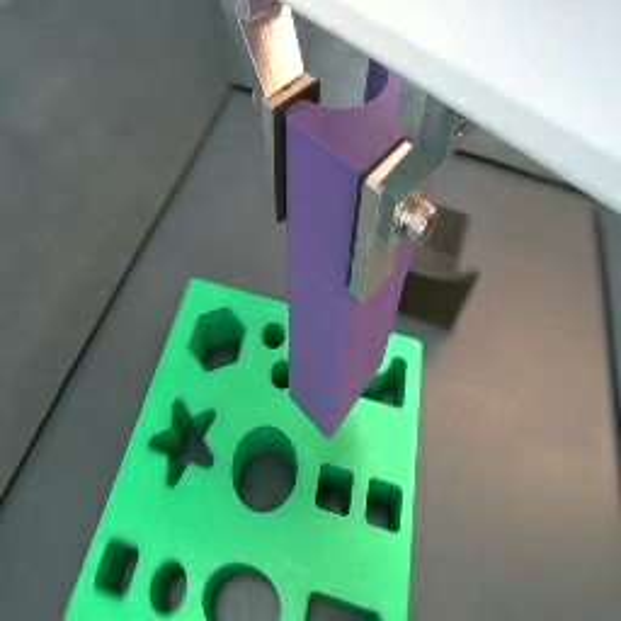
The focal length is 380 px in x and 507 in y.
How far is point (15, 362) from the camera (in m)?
0.34
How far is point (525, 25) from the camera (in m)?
0.06
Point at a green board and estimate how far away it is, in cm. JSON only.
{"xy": [187, 513], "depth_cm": 28.7}
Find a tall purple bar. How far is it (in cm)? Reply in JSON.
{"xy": [338, 340], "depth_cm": 17.2}
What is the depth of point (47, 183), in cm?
34.9
